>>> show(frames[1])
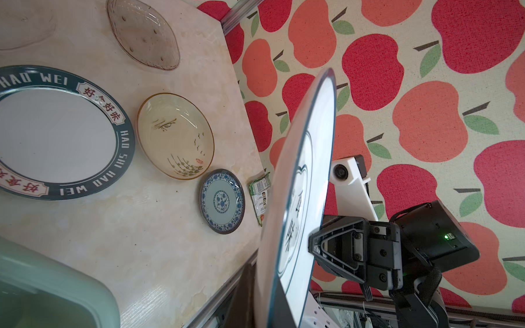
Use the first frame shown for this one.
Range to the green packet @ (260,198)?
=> about 621 mm
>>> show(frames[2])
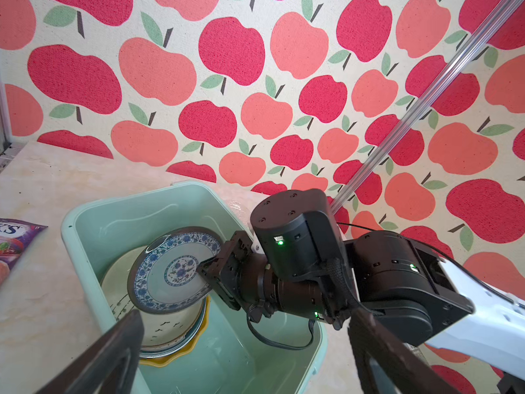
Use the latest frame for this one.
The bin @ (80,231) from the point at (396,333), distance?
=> about 371 mm
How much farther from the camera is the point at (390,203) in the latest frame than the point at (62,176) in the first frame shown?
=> 647 mm
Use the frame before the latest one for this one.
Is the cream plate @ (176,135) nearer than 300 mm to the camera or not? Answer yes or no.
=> no
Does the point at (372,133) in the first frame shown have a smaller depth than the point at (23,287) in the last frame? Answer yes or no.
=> no
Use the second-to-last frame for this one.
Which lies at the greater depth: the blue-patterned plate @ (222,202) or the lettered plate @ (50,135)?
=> the blue-patterned plate
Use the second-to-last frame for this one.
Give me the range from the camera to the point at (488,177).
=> about 463 mm
